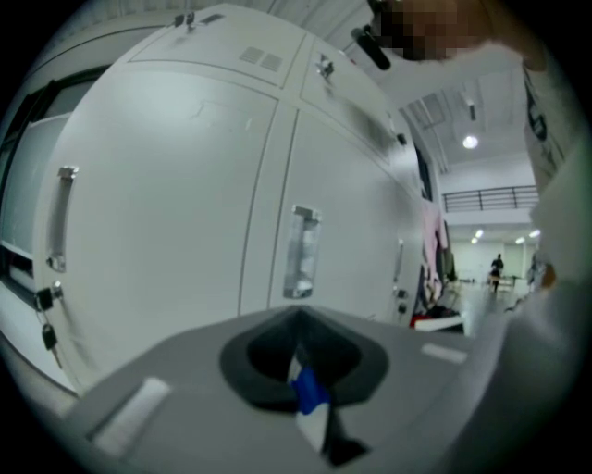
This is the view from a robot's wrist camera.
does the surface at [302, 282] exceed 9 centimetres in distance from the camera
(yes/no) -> yes
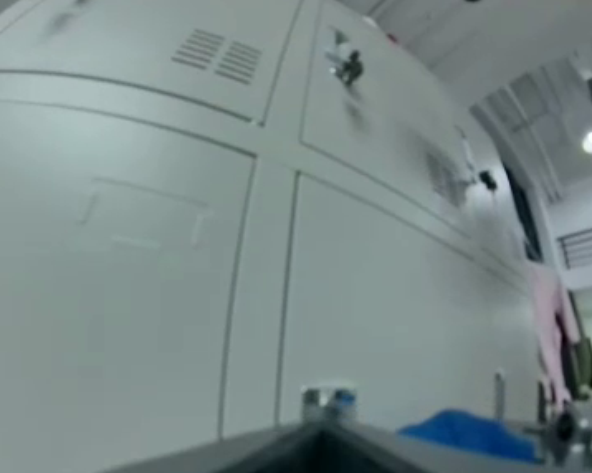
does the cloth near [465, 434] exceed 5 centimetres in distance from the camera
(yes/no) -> yes
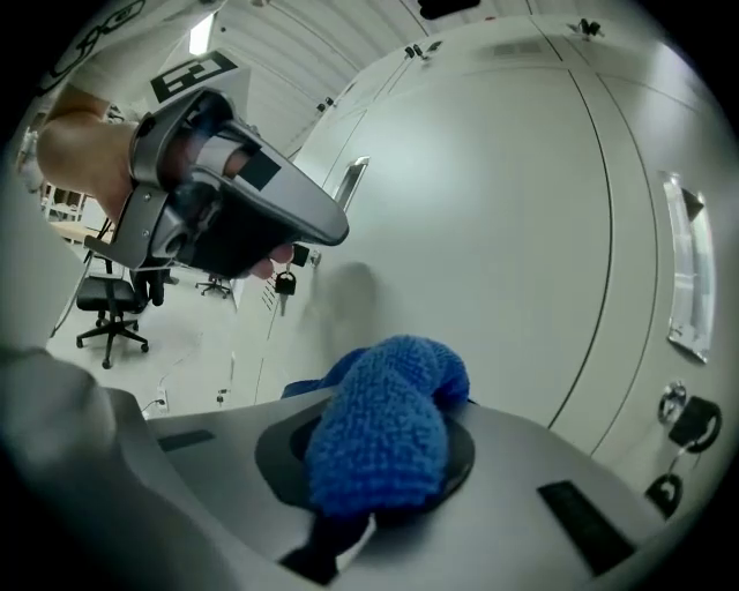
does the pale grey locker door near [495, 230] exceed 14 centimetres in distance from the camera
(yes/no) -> no
